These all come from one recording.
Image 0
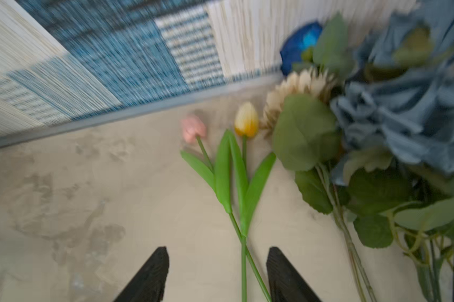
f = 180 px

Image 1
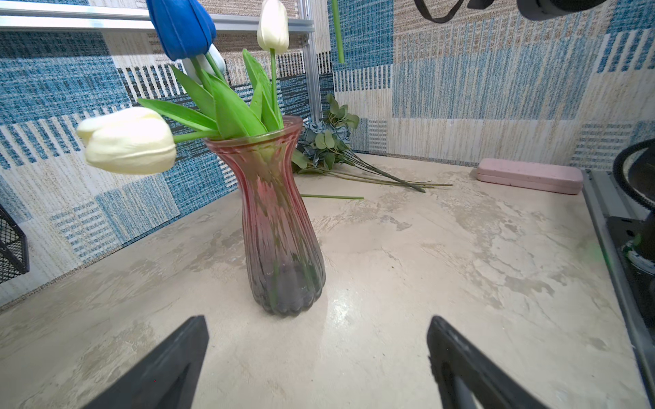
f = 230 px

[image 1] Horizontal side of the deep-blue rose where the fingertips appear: right
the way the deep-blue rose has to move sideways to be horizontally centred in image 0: left.
